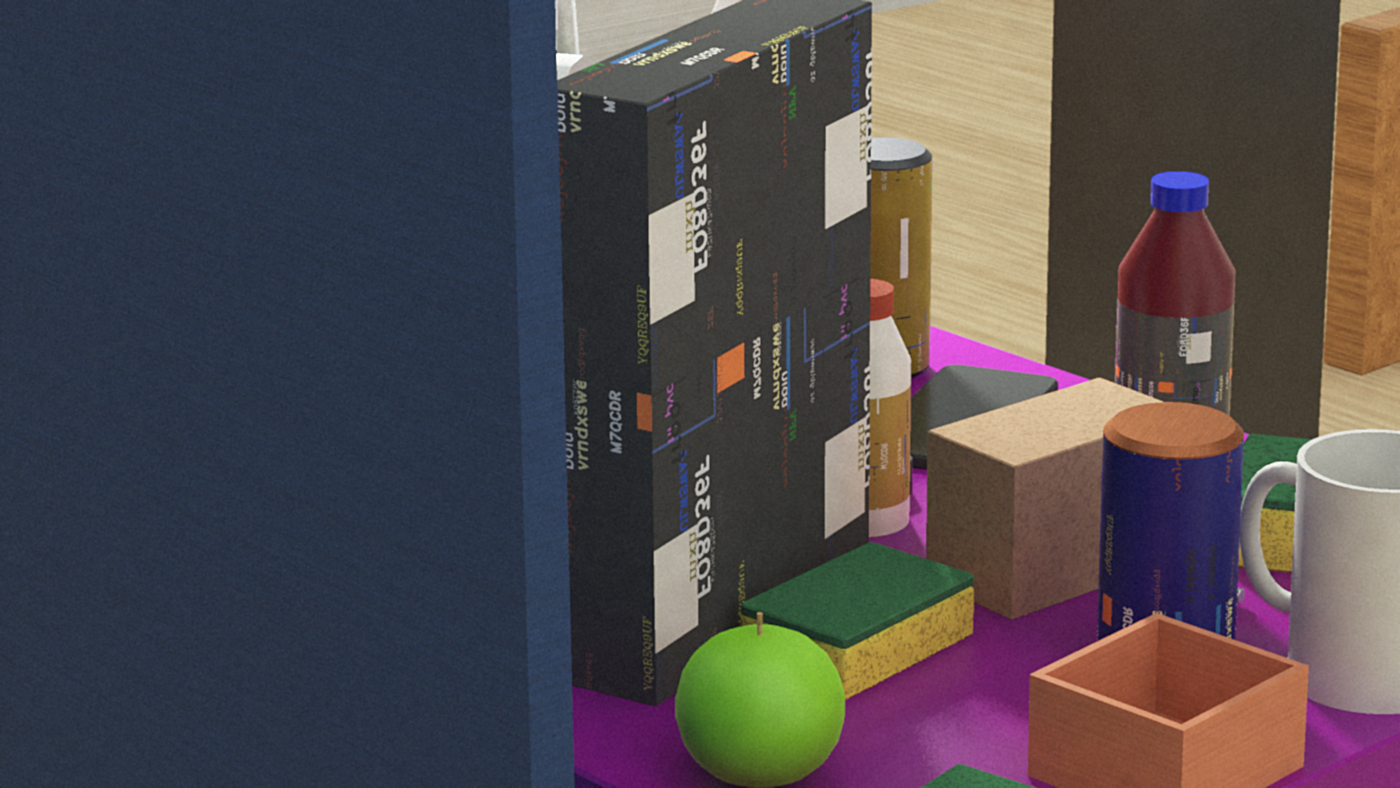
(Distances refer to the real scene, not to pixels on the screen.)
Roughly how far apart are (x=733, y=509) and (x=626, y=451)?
0.089 m

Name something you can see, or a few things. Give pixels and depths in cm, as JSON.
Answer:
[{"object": "mug", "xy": [1338, 566], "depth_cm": 174.5}]

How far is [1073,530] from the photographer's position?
187.7 centimetres

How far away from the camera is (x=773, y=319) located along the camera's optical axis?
1.809 m

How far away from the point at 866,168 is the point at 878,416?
149 mm

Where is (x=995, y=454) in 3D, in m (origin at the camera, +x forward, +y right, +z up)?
(1.853, 0.145, -0.030)

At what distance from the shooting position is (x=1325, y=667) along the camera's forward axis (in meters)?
1.766

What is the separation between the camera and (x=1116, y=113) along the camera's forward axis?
130.20 inches

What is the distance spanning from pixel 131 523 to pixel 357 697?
0.152 metres

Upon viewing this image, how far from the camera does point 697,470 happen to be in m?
1.771

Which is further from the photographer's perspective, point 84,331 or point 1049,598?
point 1049,598

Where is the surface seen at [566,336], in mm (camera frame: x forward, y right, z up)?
(1737, -61, 26)

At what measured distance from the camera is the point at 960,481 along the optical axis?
187.3 cm

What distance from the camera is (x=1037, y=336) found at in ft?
14.563

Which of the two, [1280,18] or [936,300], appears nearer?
[1280,18]

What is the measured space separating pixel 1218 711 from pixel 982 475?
0.247 m

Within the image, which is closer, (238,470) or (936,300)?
(238,470)

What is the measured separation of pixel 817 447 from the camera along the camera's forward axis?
1.871 metres
